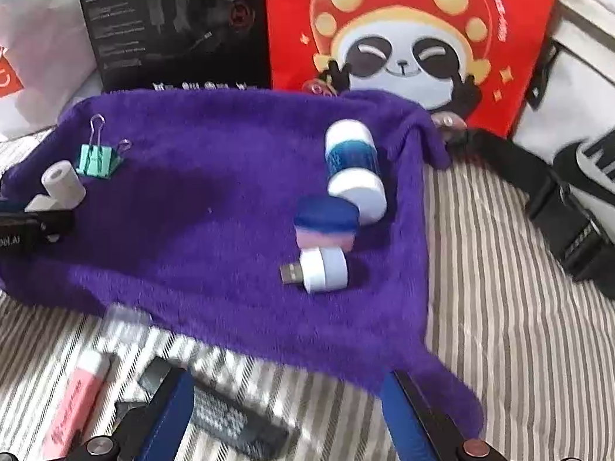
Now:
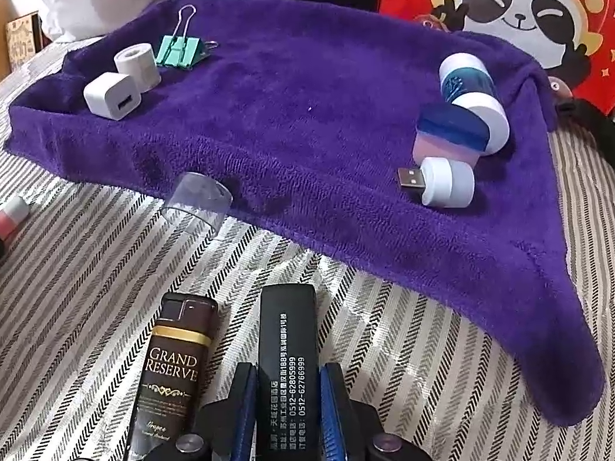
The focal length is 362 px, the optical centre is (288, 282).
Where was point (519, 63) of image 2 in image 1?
[403, 113]
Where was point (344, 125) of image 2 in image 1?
[239, 223]
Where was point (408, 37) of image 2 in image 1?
[295, 110]
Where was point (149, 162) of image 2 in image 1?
[83, 292]
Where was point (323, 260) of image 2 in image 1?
[227, 355]
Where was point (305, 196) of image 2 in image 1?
[198, 320]
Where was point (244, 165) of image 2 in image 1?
[152, 298]
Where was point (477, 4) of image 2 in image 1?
[359, 61]
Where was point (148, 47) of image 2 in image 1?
[68, 165]
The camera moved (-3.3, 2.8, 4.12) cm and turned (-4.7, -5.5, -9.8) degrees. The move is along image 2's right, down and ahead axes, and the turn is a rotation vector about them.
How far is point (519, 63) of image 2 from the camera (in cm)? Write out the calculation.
Same point in image 1: (403, 113)
Lens distortion: too large to triangulate
Depth ≈ 18.4 cm
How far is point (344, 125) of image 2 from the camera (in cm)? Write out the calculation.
Same point in image 1: (239, 223)
Lens distortion: too large to triangulate
Depth ≈ 19.1 cm
